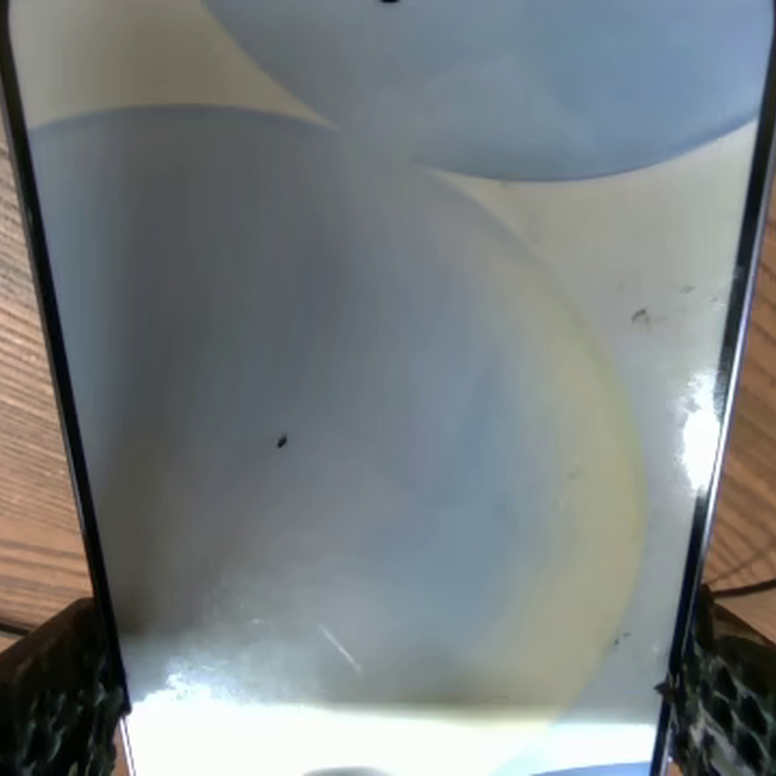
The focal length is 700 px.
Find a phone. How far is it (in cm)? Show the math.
Pixel: (395, 208)
Endpoints: (57, 388), (731, 388)
Span in the image = 731 − 57 = 674 px
Actual span ≈ 7.5 cm
Distance = focal length × actual span / span in the image = 700 × 7.5 / 674 = 7.8 cm
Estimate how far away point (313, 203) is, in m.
0.07
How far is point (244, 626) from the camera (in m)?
0.09
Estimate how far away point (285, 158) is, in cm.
7.0
